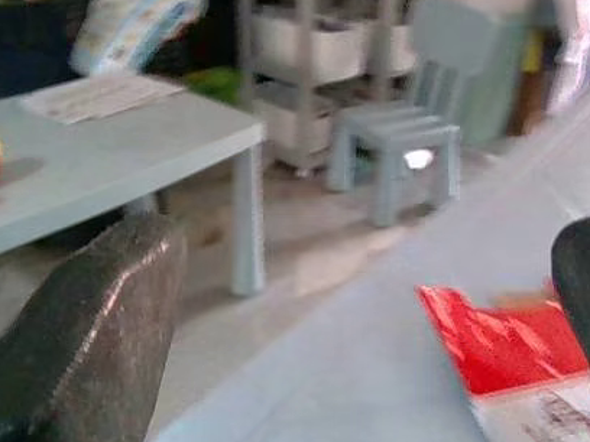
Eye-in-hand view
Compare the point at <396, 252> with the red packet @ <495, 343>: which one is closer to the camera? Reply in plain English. That would be the red packet @ <495, 343>.
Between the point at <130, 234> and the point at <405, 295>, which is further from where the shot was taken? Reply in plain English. It would be the point at <405, 295>.
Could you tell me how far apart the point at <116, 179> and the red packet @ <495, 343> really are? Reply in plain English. Roughly 33.2 in in a straight line.
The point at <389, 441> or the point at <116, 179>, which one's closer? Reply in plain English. The point at <389, 441> is in front.
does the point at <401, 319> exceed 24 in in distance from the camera No.
